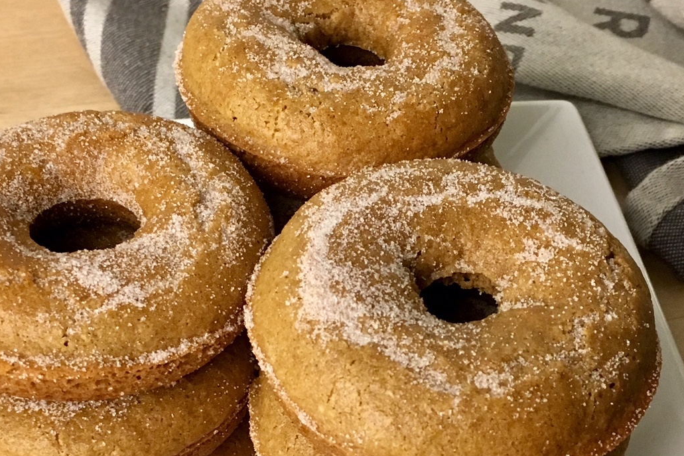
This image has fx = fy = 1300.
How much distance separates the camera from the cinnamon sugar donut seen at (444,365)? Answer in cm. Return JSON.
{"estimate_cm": 25.8}

